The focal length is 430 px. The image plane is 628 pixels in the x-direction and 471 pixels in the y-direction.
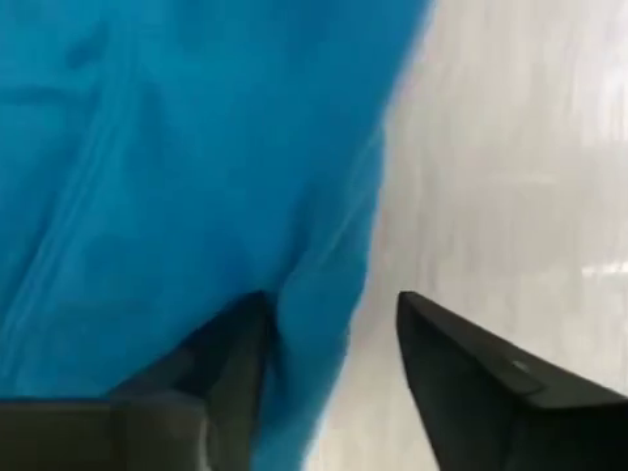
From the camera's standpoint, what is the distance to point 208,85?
115 mm

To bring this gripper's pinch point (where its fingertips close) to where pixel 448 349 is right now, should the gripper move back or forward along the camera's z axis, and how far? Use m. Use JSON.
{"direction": "back", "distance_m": 0.030}

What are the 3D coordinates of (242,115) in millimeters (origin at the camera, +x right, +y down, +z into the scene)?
(-20, -33, 116)

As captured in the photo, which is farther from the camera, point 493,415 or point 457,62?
point 457,62

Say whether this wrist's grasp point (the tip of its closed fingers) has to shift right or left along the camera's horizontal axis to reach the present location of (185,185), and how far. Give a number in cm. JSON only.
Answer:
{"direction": "left", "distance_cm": 3.9}

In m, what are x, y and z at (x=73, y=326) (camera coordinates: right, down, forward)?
(-0.063, 0.024, 0.107)

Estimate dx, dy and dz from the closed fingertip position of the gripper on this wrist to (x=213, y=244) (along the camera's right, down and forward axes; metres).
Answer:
(-0.031, -0.018, 0.004)

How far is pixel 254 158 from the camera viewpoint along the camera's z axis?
0.382 ft

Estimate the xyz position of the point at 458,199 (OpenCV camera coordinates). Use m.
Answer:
(0.051, -0.013, 0.153)

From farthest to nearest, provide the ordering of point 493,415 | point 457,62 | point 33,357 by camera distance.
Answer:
1. point 457,62
2. point 33,357
3. point 493,415

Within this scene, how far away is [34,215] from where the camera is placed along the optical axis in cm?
10.8

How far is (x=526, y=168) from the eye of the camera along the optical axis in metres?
0.158

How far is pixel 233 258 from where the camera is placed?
0.371 ft

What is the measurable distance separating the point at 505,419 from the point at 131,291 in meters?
0.090

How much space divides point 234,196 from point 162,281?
3.0cm

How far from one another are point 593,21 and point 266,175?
13.9cm

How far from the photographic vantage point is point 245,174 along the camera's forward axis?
0.379 feet

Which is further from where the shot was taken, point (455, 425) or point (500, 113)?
point (500, 113)

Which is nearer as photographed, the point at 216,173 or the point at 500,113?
the point at 216,173

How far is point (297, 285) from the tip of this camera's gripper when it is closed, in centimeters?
1.2

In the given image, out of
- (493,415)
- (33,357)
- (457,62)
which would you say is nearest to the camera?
(493,415)

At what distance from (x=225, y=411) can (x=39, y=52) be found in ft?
0.357

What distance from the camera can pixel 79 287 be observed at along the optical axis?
10.7 centimetres

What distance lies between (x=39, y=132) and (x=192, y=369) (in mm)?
86

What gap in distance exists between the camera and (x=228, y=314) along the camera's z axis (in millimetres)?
90

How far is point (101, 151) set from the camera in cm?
11.0
